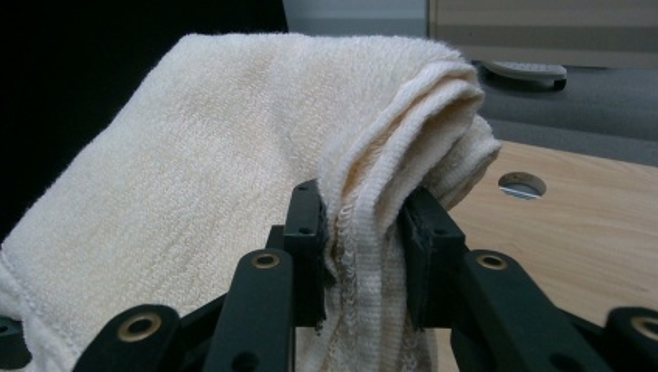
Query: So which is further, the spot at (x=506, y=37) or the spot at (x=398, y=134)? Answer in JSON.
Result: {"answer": "spot at (x=506, y=37)"}
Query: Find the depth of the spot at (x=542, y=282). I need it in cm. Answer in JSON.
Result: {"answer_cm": 29.3}
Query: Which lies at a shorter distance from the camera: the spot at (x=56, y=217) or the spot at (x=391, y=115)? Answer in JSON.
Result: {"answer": "spot at (x=391, y=115)"}
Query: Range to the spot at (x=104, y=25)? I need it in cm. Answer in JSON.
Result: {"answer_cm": 95.9}
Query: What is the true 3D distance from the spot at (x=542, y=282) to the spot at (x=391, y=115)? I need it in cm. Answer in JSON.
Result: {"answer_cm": 29.6}
